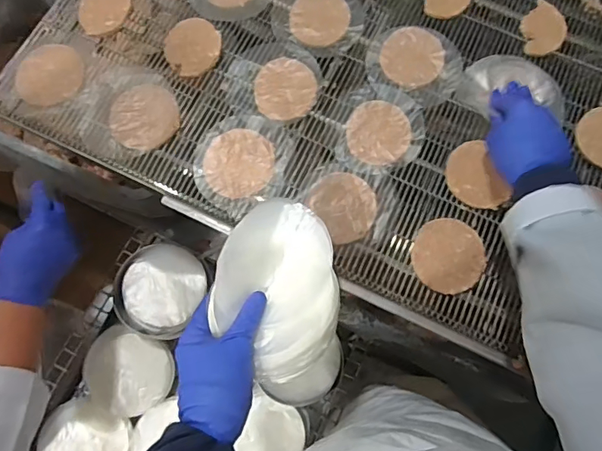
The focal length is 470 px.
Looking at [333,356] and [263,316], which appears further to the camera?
[333,356]

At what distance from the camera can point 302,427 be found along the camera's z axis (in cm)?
80.1

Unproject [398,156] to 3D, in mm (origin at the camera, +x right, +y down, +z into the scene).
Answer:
(121, -86, 578)

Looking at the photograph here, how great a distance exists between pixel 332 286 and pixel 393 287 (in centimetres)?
13.0

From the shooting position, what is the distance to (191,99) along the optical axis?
600 millimetres

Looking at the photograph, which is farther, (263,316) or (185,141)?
(185,141)

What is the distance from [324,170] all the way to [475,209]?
0.19m

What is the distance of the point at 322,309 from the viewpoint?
1.457 feet

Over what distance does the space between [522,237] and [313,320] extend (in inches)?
8.31

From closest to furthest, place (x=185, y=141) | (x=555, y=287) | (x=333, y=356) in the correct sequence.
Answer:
(x=555, y=287) < (x=185, y=141) < (x=333, y=356)

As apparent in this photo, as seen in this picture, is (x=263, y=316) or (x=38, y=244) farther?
(x=38, y=244)

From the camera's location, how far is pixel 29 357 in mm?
592

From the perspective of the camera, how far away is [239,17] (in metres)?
0.62

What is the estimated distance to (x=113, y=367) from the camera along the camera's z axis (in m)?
0.81

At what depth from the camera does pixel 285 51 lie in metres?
0.61

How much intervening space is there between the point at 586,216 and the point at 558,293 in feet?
0.27

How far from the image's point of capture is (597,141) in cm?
57.6

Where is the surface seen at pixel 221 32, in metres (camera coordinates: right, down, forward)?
(-0.105, -0.256, 0.615)

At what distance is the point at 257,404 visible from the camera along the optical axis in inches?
32.29

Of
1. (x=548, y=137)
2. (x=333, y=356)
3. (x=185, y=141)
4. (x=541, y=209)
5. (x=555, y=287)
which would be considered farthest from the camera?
(x=333, y=356)

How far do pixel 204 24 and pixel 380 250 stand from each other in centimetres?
37.4

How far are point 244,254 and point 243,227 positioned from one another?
0.085ft

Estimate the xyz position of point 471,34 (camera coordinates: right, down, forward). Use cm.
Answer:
(23.7, -26.6, 63.3)
